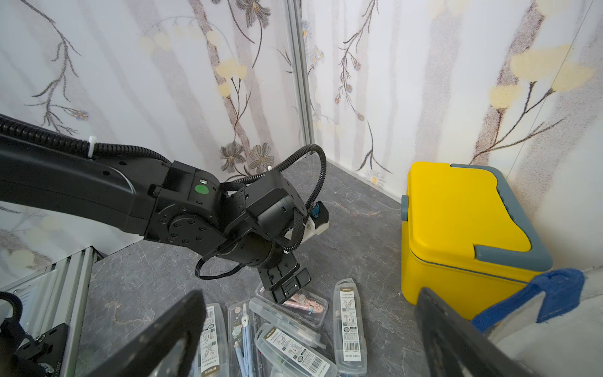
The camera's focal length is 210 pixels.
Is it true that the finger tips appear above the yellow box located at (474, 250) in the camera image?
No.

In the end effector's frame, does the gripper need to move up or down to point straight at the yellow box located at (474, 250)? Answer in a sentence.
Shift down.

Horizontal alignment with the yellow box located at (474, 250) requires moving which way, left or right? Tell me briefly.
From what I can see, right.

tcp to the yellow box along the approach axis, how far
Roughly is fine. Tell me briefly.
Approximately 15 cm.

